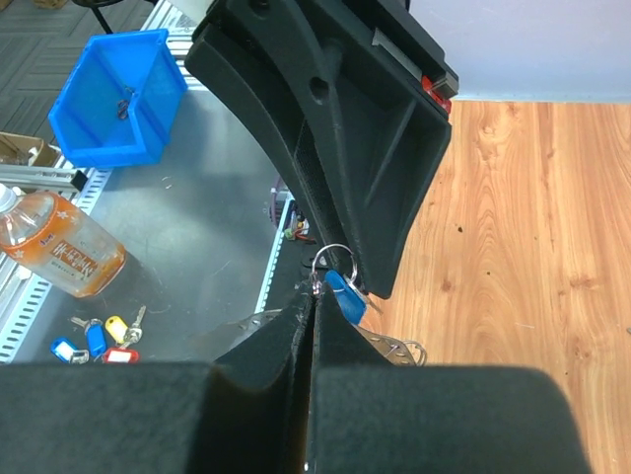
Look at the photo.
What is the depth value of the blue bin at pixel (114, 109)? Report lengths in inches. ~32 in.
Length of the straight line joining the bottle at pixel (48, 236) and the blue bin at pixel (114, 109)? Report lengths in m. ~0.39 m.
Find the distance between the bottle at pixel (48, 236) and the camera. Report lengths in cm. ~52 cm.
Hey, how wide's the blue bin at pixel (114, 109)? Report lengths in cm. ~22 cm.
